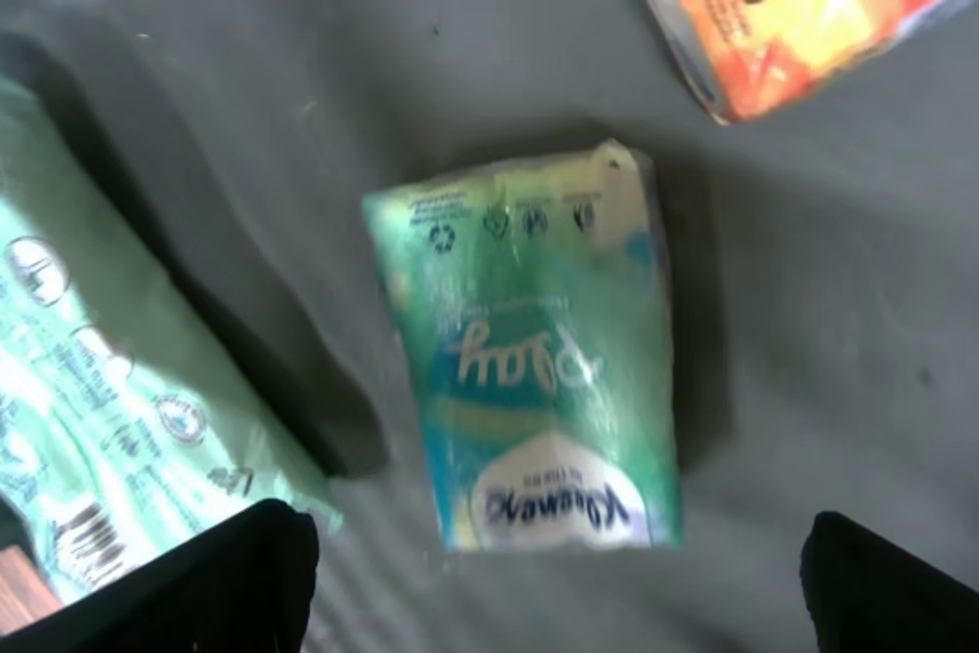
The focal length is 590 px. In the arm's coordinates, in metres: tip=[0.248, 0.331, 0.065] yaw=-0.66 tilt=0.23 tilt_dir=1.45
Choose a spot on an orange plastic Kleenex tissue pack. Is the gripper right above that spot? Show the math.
Orange plastic Kleenex tissue pack: at (760, 48)
Where the gripper would land: (558, 482)
Gap right in the image ≈ 0.029 m
Gap up in the image ≈ 0.075 m
Image right, in the arm's axes = (cos(yaw), sin(yaw)) = (cos(-0.66), sin(-0.66)) = (0.790, -0.613)
Image up, in the arm's axes = (-sin(yaw), cos(yaw)) = (0.613, 0.790)
Move = gap right × image right + gap up × image up = 0.029 × (0.790, -0.613) + 0.075 × (0.613, 0.790) = (0.069, 0.041) m
Goal = tip + move = (0.248, 0.331) + (0.069, 0.041) = (0.317, 0.372) m
Length of the move = √(0.069² + 0.041²) = 0.080 m
Lined up (within 0.02 m)? 0.080 ≥ 0.02, so no
